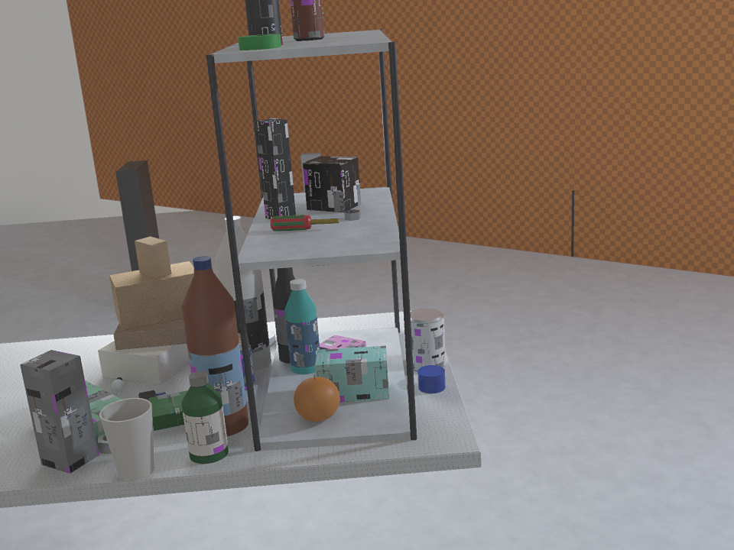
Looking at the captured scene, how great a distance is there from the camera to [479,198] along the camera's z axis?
15.172 ft

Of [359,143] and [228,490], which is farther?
[359,143]

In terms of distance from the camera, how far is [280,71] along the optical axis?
516.2cm

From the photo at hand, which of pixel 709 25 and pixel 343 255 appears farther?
pixel 709 25

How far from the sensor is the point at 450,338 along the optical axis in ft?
11.427

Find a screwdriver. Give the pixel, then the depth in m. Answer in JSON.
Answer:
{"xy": [297, 222], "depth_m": 1.454}

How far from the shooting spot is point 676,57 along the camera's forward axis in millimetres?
3822

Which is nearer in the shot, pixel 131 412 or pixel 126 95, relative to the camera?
pixel 131 412

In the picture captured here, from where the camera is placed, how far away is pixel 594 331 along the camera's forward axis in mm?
3452

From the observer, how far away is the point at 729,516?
222.9cm

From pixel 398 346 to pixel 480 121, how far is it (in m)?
2.948

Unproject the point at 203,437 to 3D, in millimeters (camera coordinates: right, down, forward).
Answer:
(-264, 262, 1361)

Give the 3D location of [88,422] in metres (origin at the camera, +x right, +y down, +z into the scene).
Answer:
(-0.462, 0.244, 1.396)

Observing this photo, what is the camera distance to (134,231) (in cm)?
387.2

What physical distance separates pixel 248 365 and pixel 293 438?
155 millimetres

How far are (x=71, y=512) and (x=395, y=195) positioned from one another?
2937 mm

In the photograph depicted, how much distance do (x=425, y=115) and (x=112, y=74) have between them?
2631 mm

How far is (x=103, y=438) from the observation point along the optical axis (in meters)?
1.445
